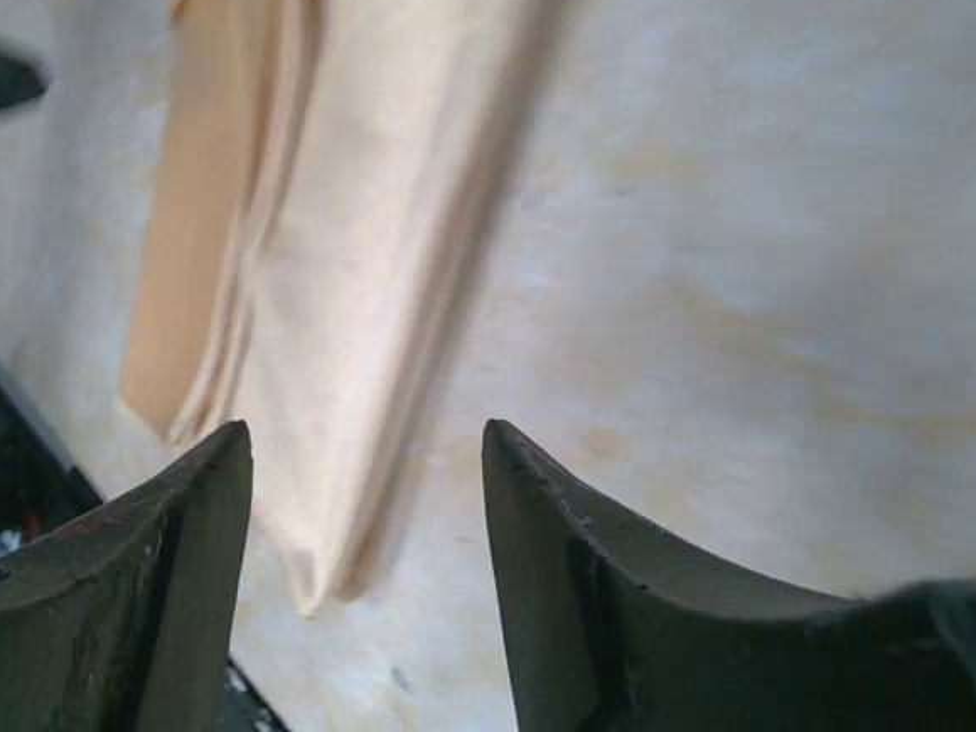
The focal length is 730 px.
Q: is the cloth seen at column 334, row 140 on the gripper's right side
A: no
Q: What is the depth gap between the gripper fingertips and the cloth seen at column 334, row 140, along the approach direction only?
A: About 6 inches, forward only.
